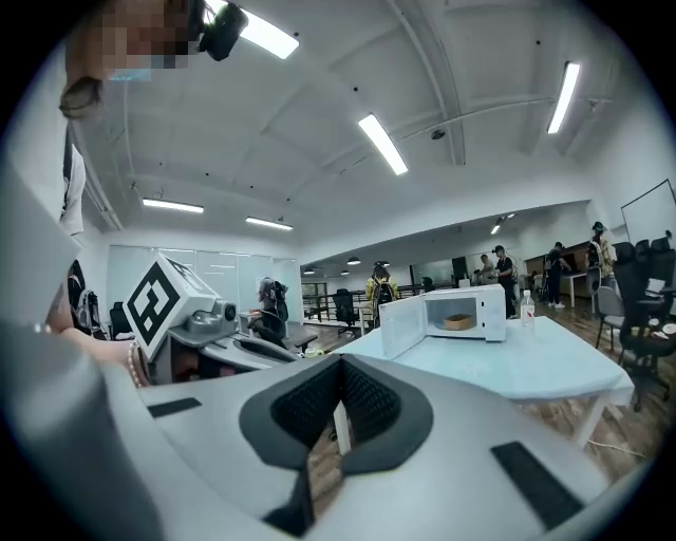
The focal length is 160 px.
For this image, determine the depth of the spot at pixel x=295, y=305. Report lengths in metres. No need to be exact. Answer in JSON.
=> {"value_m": 5.1}
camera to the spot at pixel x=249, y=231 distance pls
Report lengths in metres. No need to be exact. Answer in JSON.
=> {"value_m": 4.2}
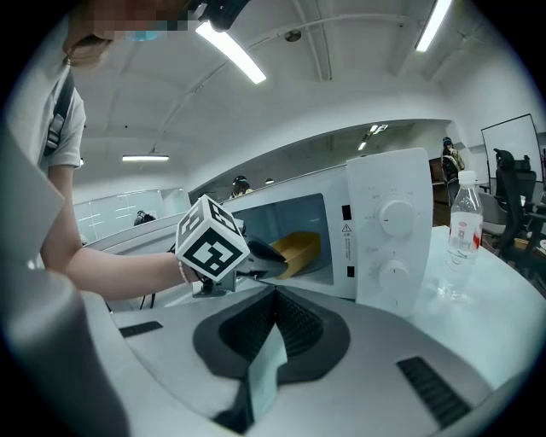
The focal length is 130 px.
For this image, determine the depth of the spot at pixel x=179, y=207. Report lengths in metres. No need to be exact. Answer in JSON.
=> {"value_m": 3.9}
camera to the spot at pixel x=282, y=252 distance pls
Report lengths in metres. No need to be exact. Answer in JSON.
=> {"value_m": 0.4}
